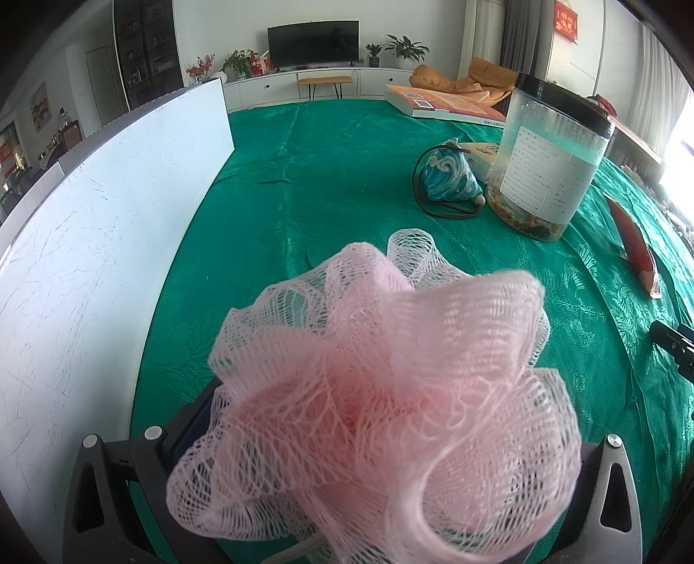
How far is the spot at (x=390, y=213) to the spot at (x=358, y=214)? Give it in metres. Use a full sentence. The Euclidean distance from the spot at (x=390, y=213) to the spot at (x=358, y=214) measures 0.023m.
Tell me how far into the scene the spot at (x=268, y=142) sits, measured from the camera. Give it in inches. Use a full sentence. The spot at (x=268, y=142) is at a depth of 10.9in.
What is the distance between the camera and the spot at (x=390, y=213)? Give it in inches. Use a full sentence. The estimated depth of the spot at (x=390, y=213) from the camera is 7.3in.
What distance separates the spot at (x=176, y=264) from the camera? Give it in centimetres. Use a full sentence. The range from the camera to the spot at (x=176, y=264) is 15.7cm.
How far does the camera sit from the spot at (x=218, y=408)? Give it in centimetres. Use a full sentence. The spot at (x=218, y=408) appears at a camera distance of 7.4cm.
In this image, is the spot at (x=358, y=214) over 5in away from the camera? Yes
